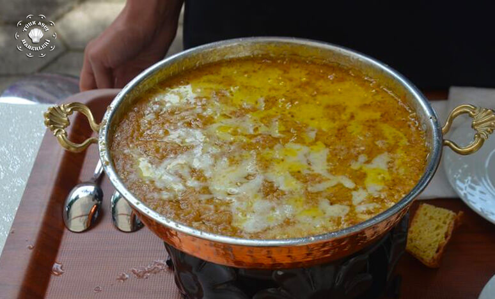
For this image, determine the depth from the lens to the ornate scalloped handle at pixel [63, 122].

approximately 0.73 m

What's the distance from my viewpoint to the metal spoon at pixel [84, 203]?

approximately 0.85 m

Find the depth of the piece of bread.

approximately 0.79 m

